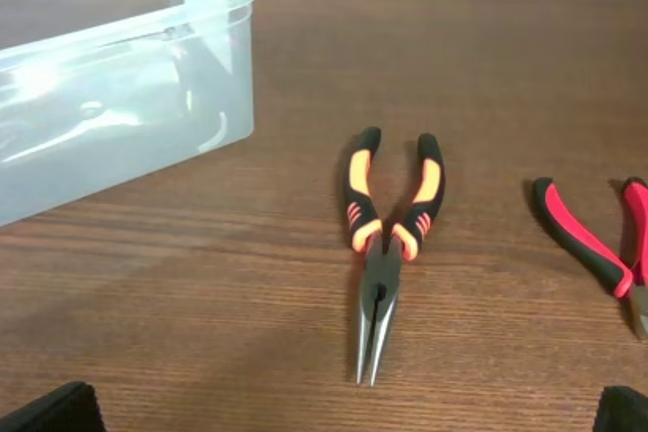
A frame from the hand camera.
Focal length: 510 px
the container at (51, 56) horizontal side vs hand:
left
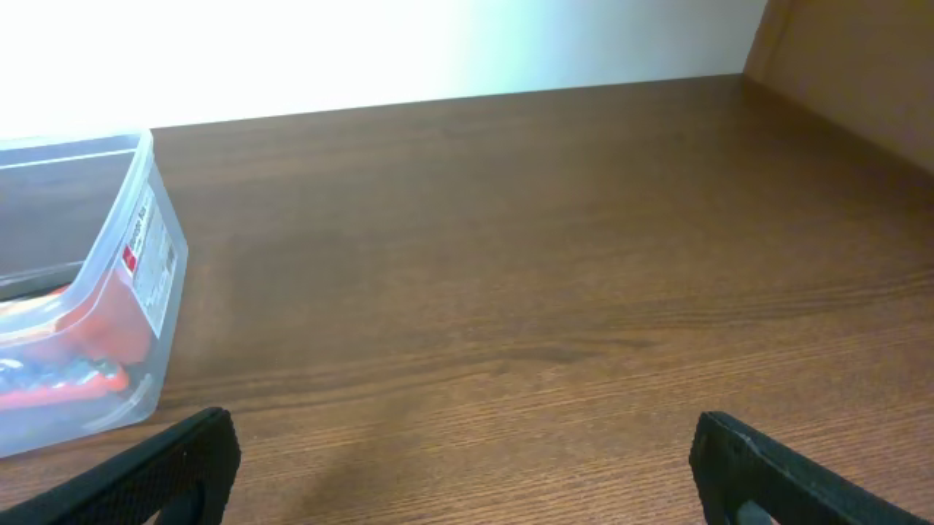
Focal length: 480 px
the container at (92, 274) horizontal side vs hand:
left
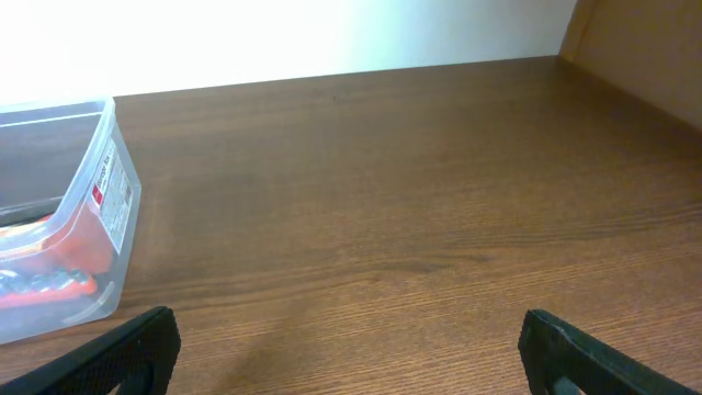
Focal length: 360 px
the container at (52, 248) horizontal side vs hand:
left
